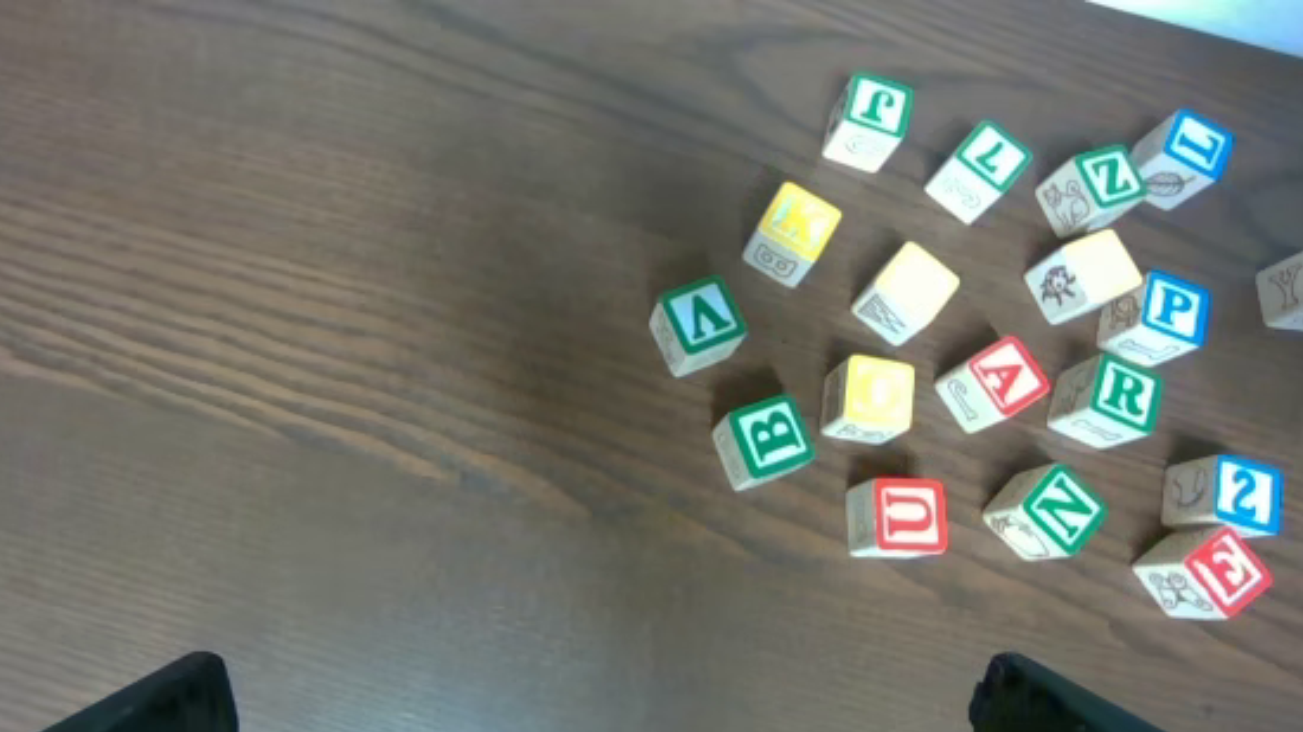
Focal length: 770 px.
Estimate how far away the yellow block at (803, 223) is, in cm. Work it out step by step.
Real size: about 3.0 cm
Edge pixels: (771, 204), (827, 238)
Apparent size = sqrt((827 - 771)^2 + (238 - 204)^2) = 66 px
Distance from the camera = focal length * real size / apparent size = 770 * 3.0 / 66 = 35.0 cm
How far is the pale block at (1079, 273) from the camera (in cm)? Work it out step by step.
Real size: about 3.2 cm
Edge pixels: (1065, 247), (1099, 307)
Apparent size = sqrt((1099 - 1065)^2 + (307 - 247)^2) = 69 px
Distance from the camera = focal length * real size / apparent size = 770 * 3.2 / 69 = 35.7 cm
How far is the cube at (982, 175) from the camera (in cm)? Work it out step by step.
Real size: about 3.1 cm
Edge pixels: (954, 151), (1004, 195)
Apparent size = sqrt((1004 - 954)^2 + (195 - 151)^2) = 67 px
Distance from the camera = focal length * real size / apparent size = 770 * 3.1 / 67 = 35.6 cm
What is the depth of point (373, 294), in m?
0.354
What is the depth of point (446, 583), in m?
0.325
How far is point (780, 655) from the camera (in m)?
0.330
